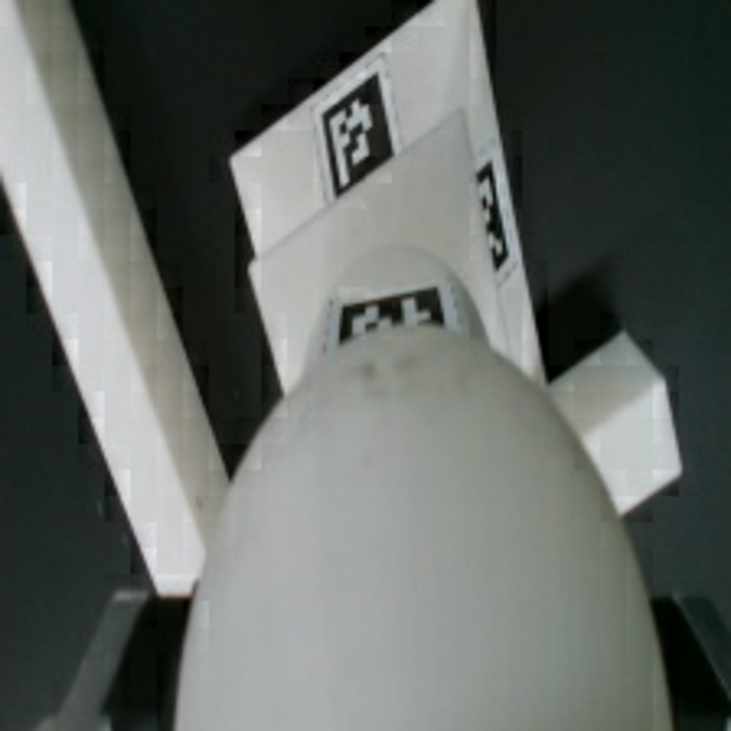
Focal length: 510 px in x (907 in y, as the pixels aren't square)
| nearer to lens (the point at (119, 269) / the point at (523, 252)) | the point at (119, 269) |
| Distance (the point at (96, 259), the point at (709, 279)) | 209 millimeters |
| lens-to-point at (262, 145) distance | 173 millimeters |
